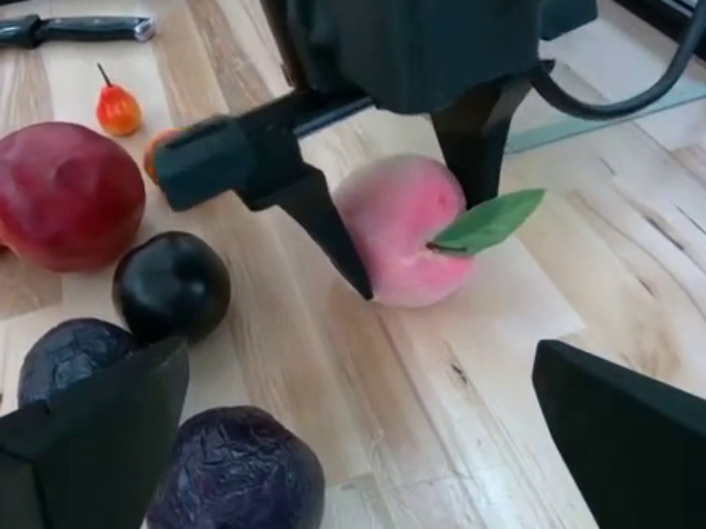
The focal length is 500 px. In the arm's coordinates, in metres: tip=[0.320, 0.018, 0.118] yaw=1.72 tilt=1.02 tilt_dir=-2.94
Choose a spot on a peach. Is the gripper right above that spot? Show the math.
Peach: at (400, 231)
Going straight down, the gripper lands at: (364, 506)
Gap right in the image ≈ 0.021 m
Gap up in the image ≈ 0.097 m
Image right, in the arm's axes = (cos(yaw), sin(yaw)) = (cos(1.72), sin(1.72)) = (-0.149, 0.989)
Image up, in the arm's axes = (-sin(yaw), cos(yaw)) = (-0.989, -0.149)
Move = gap right × image right + gap up × image up = 0.021 × (-0.149, 0.989) + 0.097 × (-0.989, -0.149) = (-0.099, 0.006) m
New position = tip + move = (0.320, 0.018) + (-0.099, 0.006) = (0.221, 0.024) m
Length of the move = √((-0.099)² + 0.006²) = 0.099 m
Lined up (within 0.02 m)? 0.099 ≥ 0.02, so no
